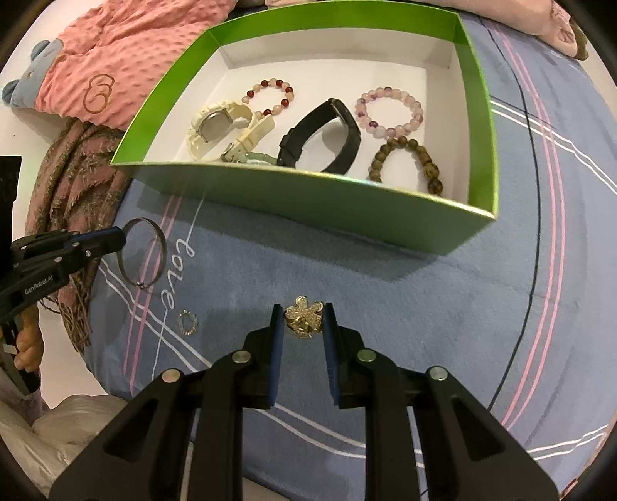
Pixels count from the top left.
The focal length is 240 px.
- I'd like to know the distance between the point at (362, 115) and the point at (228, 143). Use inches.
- Estimated: 4.9 inches.
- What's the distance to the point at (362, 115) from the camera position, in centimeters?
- That's 16.3 centimeters.
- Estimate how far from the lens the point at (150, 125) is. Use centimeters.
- About 17.5 centimeters.
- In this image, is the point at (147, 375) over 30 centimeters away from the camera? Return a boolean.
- false
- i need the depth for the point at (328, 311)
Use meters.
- I'd estimate 0.113 meters.
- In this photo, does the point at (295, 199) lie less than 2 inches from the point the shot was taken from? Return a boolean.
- false
